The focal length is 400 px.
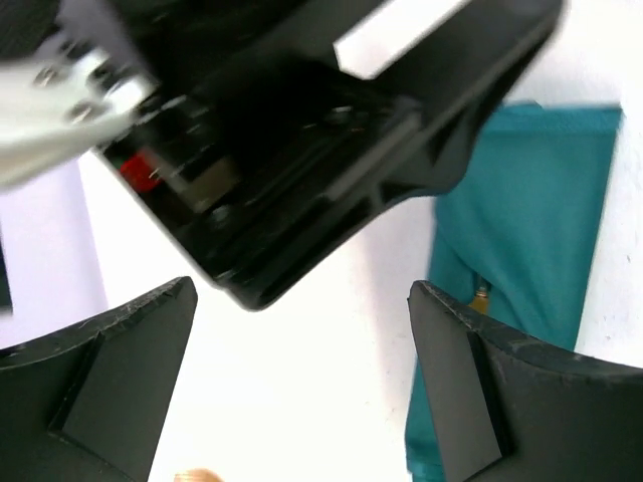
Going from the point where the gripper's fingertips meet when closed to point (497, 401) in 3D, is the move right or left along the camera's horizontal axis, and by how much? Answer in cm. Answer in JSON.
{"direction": "right", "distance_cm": 4.2}

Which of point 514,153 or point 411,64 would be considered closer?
point 411,64

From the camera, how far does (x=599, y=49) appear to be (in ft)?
0.65

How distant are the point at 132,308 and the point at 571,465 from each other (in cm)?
10.3

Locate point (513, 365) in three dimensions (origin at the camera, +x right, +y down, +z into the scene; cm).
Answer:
(3.7, 2.2, 7.2)

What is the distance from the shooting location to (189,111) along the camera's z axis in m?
0.07

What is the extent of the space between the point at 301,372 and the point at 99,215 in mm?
284

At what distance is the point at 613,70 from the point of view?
0.642 ft

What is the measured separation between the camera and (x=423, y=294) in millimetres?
131

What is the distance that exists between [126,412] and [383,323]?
0.702 ft

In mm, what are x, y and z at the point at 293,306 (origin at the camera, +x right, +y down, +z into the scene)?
(-17, 51, 326)

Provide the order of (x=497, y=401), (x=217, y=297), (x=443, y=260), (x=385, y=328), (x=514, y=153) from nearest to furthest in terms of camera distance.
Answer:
(x=497, y=401) → (x=514, y=153) → (x=443, y=260) → (x=385, y=328) → (x=217, y=297)

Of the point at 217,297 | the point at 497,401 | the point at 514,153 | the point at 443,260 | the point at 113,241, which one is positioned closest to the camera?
the point at 497,401

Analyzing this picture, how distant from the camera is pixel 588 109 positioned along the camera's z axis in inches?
7.57

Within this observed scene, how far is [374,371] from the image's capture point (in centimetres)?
30.1

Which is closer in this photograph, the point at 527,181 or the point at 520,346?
the point at 520,346

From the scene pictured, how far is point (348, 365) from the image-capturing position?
12.26 inches

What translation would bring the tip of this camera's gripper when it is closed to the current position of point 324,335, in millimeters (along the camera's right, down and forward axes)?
(13, 56, 168)

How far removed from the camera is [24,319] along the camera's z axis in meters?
0.38

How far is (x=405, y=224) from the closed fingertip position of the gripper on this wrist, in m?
0.14

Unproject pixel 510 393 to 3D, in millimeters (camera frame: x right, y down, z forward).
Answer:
(36, 27, 72)

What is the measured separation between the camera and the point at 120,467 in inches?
3.79

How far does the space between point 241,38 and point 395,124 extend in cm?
3.2

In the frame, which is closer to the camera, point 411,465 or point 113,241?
point 411,465

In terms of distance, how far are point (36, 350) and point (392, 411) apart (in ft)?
0.89

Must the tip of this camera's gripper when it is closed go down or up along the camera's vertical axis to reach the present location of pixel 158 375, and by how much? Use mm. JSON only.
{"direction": "down", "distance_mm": 23}

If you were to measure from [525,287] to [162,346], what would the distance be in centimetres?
19.1
